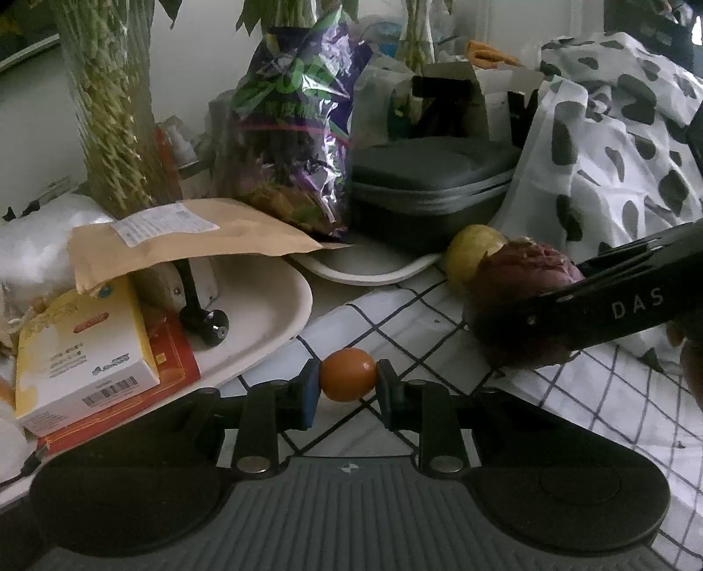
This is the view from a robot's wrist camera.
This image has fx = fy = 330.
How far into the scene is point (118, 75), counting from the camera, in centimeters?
Its depth is about 15.1 centimeters.
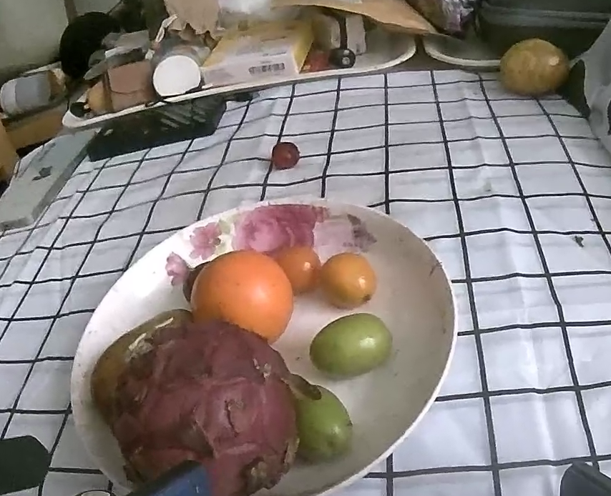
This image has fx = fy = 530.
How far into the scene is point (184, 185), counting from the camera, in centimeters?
Its depth is about 43.4 centimeters.
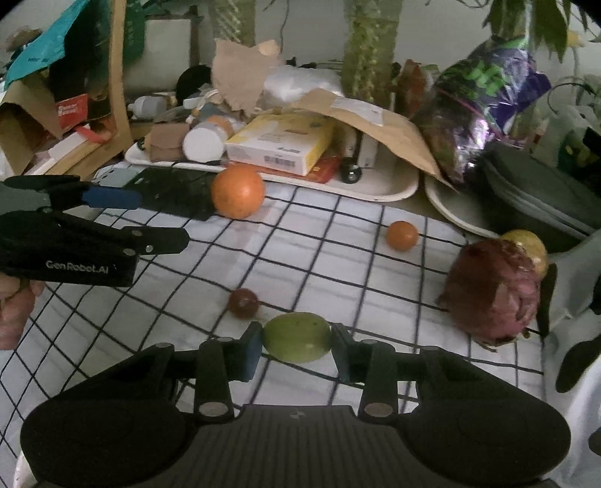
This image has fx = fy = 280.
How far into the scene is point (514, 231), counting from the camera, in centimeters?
Its depth is about 19.6 centimeters.
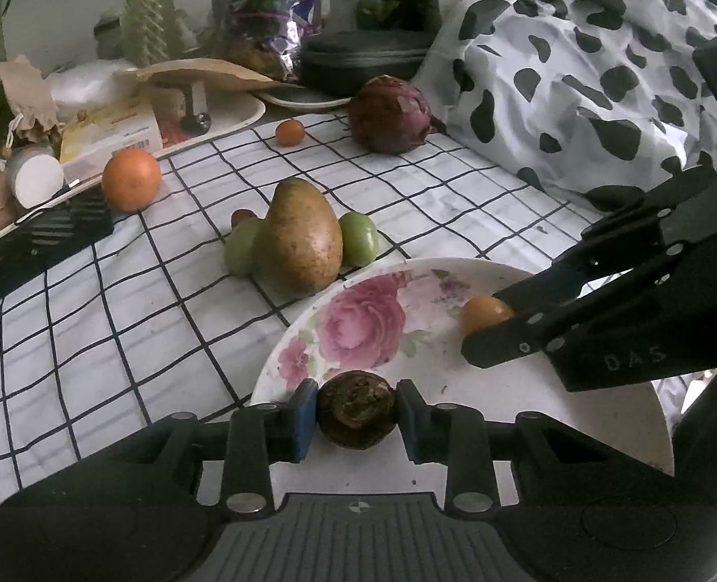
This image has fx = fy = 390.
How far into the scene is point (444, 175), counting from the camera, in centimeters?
Its depth is about 29.9 centimeters.
